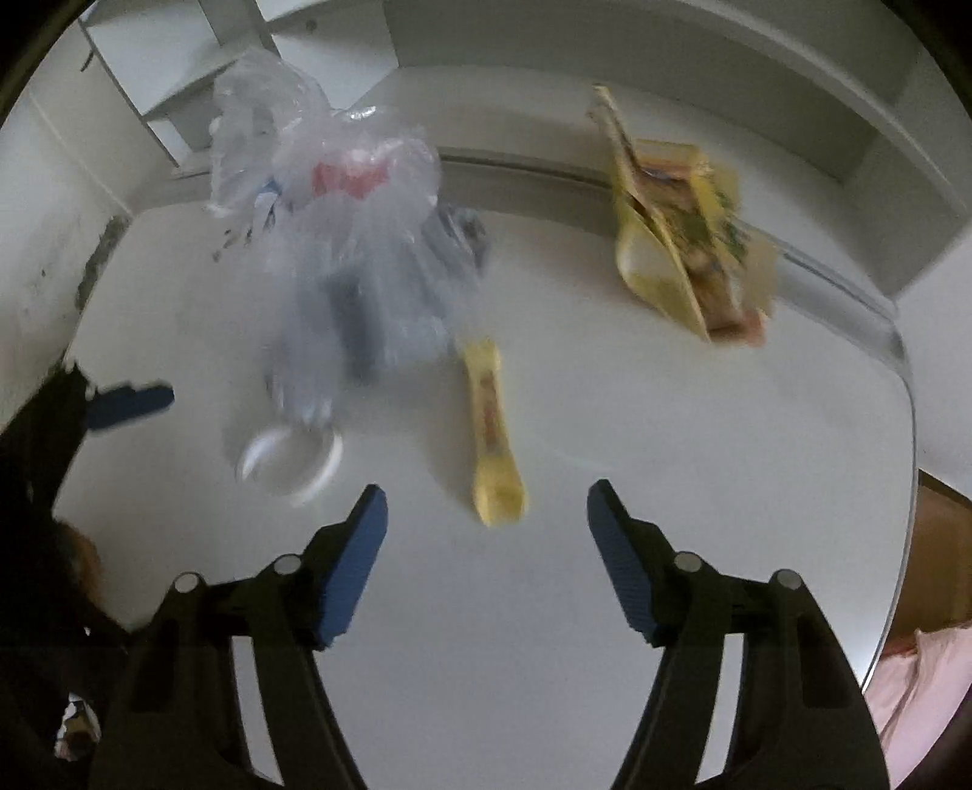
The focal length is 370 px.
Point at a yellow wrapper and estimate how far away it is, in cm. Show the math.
Location: (489, 425)
Opposite edges: (476, 340), (502, 524)
Span in pixels = √((502 - 476)² + (524 - 340)²) = 186 px
Actual span ≈ 7.6 cm
Depth = focal length · actual span / span in pixels = 370 · 7.6 / 186 = 15.1 cm
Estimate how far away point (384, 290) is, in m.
0.121
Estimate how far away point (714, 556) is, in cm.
12.8
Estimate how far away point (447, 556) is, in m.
0.140
